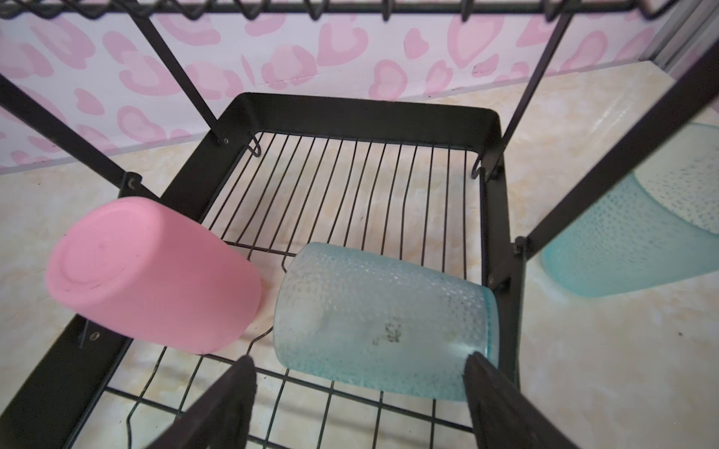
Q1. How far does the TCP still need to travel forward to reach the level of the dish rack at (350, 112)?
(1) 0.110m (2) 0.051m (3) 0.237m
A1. 3

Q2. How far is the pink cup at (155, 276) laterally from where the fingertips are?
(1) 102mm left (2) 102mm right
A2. 1

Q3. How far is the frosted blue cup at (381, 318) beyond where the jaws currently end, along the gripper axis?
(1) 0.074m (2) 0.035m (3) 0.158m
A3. 2

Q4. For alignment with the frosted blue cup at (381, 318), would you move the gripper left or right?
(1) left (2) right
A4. 2

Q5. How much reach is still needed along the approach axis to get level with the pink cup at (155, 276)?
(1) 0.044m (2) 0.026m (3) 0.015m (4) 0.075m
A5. 1

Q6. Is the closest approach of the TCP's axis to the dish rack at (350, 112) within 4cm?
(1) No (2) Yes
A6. 1

